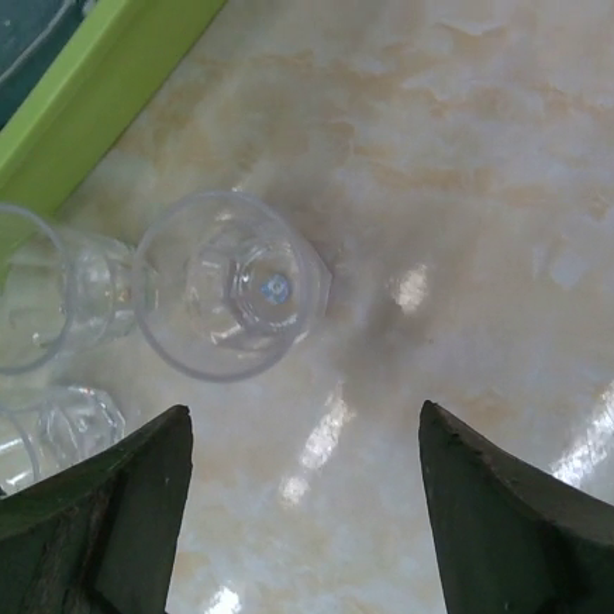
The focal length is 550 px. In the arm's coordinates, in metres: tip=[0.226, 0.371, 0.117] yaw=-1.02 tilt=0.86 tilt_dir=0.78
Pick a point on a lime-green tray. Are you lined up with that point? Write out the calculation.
Lime-green tray: at (128, 42)
Spot straight below the gripper: (365, 379)
Error right in the image ≈ -0.076 m
Error up in the image ≈ 0.124 m
Image right, in the arm's axes = (cos(yaw), sin(yaw)) = (cos(-1.02), sin(-1.02)) = (0.523, -0.852)
Image up, in the arm's axes = (-sin(yaw), cos(yaw)) = (0.852, 0.523)
Move = error right × image right + error up × image up = -0.076 × (0.523, -0.852) + 0.124 × (0.852, 0.523) = (0.066, 0.130) m
Goal = tip + move = (0.226, 0.371) + (0.066, 0.130) = (0.292, 0.501) m
Distance to move = √(0.066² + 0.130²) = 0.146 m
Lined up (within 0.02 m)? 0.146 ≥ 0.02, so no
